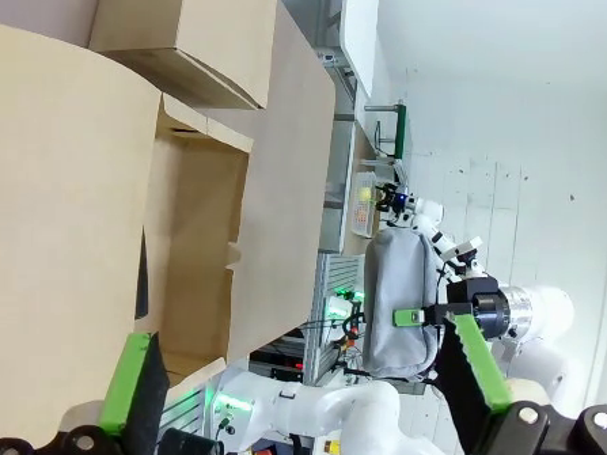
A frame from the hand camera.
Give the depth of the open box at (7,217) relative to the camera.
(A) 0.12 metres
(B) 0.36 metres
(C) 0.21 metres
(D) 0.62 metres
C
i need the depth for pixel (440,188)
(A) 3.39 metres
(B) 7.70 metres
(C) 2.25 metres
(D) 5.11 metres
A
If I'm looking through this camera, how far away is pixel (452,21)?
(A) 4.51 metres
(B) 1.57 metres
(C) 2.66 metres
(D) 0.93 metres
C
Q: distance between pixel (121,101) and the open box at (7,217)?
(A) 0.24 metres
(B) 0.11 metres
B
